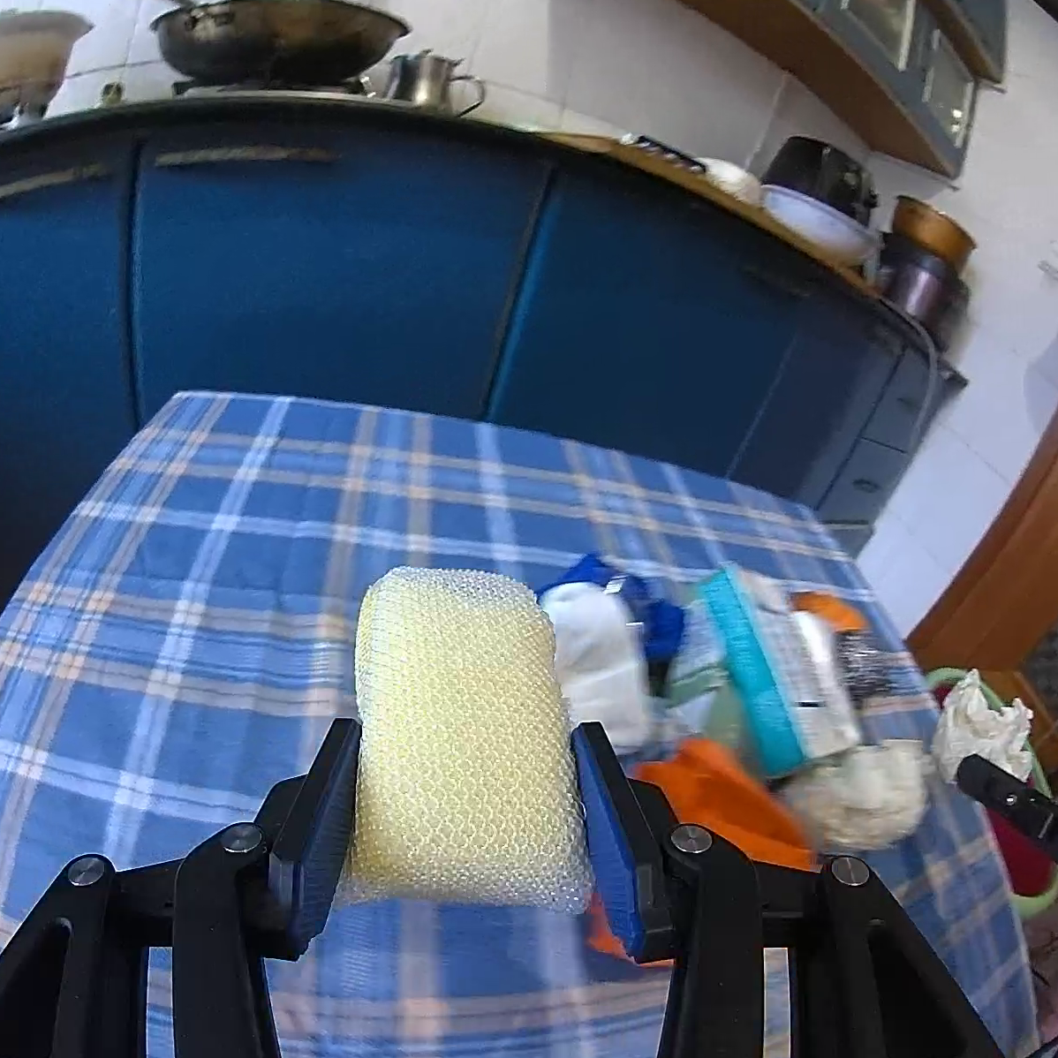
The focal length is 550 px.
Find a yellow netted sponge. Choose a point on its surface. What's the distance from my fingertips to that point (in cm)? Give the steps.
Where the fingertips would meet: at (470, 732), depth ≈ 13.1 cm
Yellow netted sponge: at (464, 731), depth ≈ 10.7 cm
Ahead = object depth − fingertip depth = 10.7 − 13.1 = -2.4 cm
Right of the fingertips ≈ -0.1 cm
Down from the fingertips ≈ -0.7 cm
Total distance = √(ahead² + right² + down²) = √((-2.4)² + (-0.1)² + (-0.7)²) = 2.5 cm
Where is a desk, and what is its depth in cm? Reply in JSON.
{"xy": [150, 661], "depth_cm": 19.9}
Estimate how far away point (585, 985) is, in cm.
14.3
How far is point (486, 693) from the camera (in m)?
0.112
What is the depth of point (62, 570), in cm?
21.9
